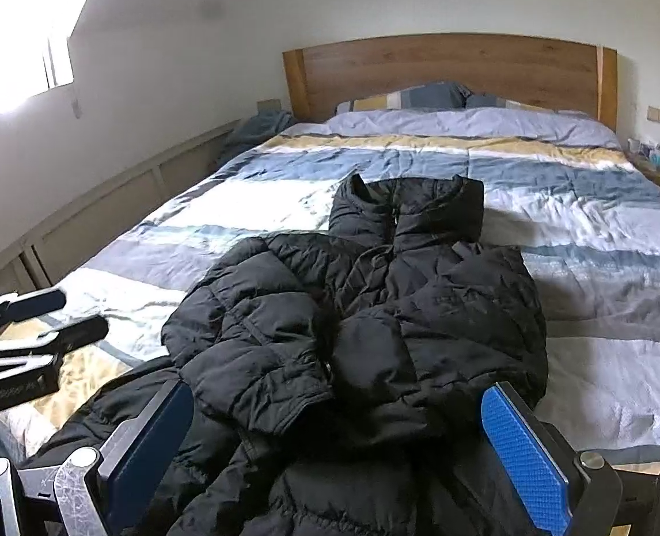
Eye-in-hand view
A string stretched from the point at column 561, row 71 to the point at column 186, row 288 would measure 76 inches.
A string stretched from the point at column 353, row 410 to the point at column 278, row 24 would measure 86 inches.
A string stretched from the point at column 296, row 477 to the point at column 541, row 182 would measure 39 inches.
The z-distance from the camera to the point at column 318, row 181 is 42 inches.
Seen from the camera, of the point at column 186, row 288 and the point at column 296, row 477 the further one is the point at column 186, row 288.
